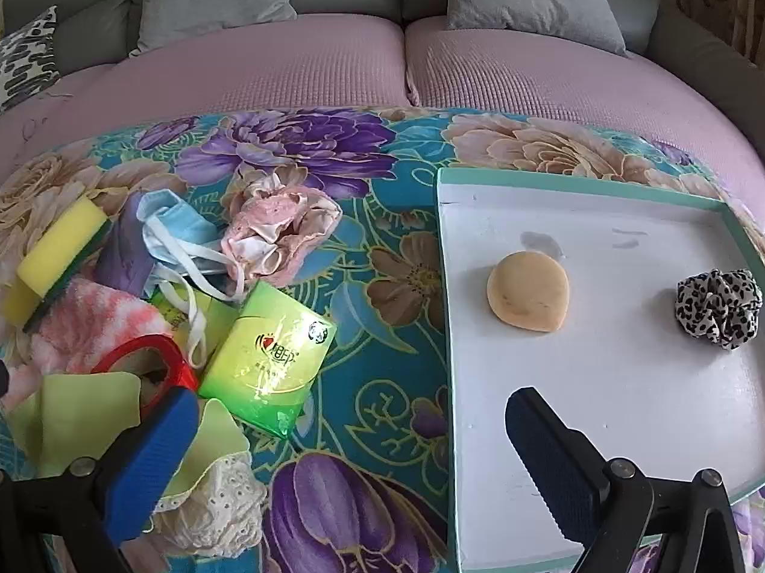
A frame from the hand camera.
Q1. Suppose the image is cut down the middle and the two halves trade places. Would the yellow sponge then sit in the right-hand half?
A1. yes

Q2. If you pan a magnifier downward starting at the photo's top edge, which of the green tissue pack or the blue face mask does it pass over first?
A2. the blue face mask

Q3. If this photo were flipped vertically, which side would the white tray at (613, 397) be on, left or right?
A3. right

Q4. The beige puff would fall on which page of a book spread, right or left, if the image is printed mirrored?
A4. left

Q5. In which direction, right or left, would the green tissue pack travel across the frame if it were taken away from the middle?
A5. left

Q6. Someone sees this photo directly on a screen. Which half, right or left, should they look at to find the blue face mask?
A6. left

